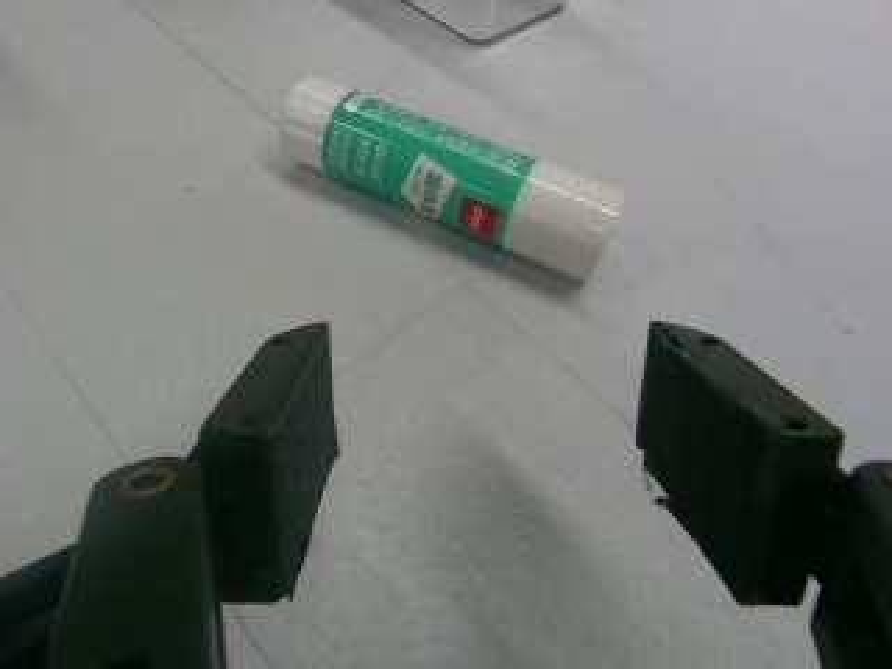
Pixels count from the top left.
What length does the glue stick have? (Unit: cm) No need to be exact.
Estimated 10 cm.
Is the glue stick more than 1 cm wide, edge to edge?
Yes
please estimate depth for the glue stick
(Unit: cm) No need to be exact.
It's 16 cm away.
